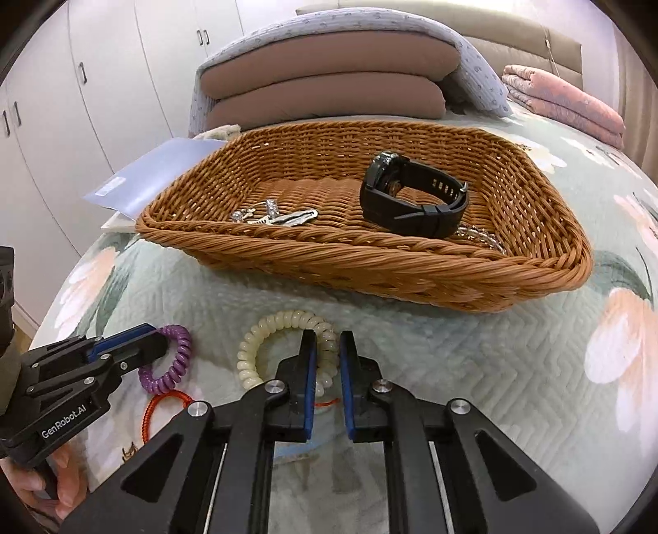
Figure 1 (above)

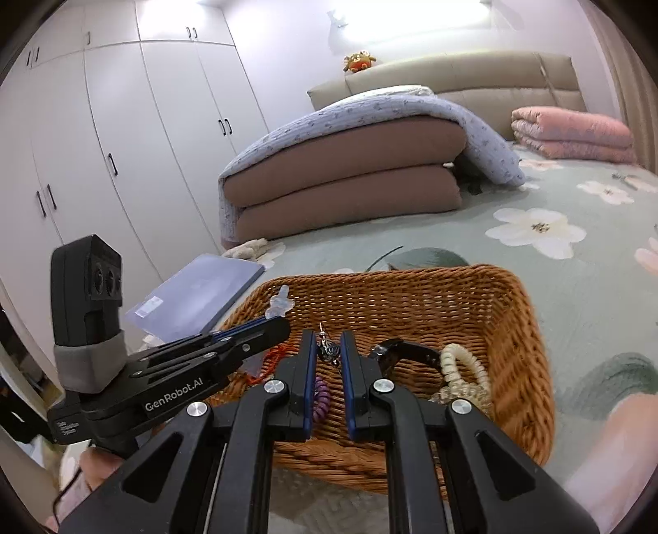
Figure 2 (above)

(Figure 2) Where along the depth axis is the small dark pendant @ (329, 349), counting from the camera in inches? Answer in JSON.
{"answer_in": 4.7}
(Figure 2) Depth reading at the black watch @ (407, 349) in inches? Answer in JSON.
{"answer_in": 7.0}
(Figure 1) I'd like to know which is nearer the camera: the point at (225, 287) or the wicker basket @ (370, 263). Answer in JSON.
{"answer": "wicker basket @ (370, 263)"}
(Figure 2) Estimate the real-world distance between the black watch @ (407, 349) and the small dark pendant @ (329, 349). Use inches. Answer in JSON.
{"answer_in": 3.3}
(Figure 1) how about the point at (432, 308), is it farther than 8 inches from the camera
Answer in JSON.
{"answer": false}
